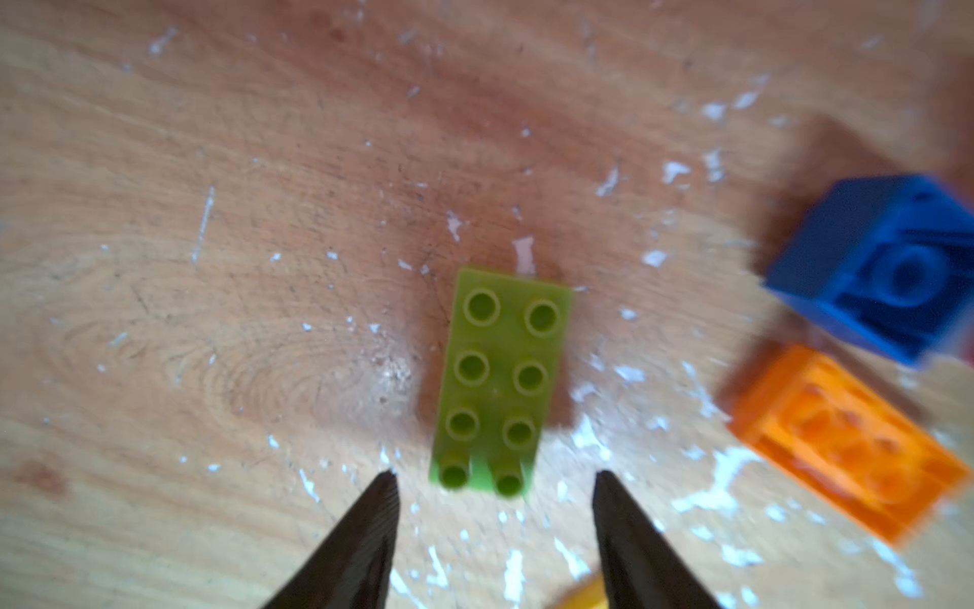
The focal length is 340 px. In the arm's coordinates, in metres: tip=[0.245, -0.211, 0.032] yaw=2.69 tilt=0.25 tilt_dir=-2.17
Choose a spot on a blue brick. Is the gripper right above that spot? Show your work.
Blue brick: at (885, 268)
Spot straight below the gripper: (493, 487)
Gap right in the image ≈ 0.091 m
Gap up in the image ≈ 0.057 m
Image right, in the arm's axes = (cos(yaw), sin(yaw)) = (cos(2.69), sin(2.69)) = (-0.900, 0.436)
Image up, in the arm's axes = (-sin(yaw), cos(yaw)) = (-0.436, -0.900)
Move = gap right * image right + gap up * image up = 0.091 * (-0.900, 0.436) + 0.057 * (-0.436, -0.900) = (-0.107, -0.012) m
Target = tip + move = (0.245, -0.211) + (-0.107, -0.012) = (0.138, -0.223) m
Length of the move = sqrt((-0.107)^2 + (-0.012)^2) = 0.108 m
Lined up (within 0.02 m)? 0.108 >= 0.02, so no
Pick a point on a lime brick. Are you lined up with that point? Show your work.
Lime brick: at (501, 380)
Spot straight below the gripper: (493, 487)
Gap right in the image ≈ 0.003 m
Gap up in the image ≈ 0.028 m
Image right, in the arm's axes = (cos(yaw), sin(yaw)) = (cos(2.69), sin(2.69)) = (-0.900, 0.436)
Image up, in the arm's axes = (-sin(yaw), cos(yaw)) = (-0.436, -0.900)
Move = gap right * image right + gap up * image up = 0.003 * (-0.900, 0.436) + 0.028 * (-0.436, -0.900) = (-0.015, -0.024) m
Target = tip + move = (0.245, -0.211) + (-0.015, -0.024) = (0.230, -0.235) m
Length of the move = sqrt((-0.015)^2 + (-0.024)^2) = 0.028 m
Lined up (within 0.02 m)? 0.028 >= 0.02, so no
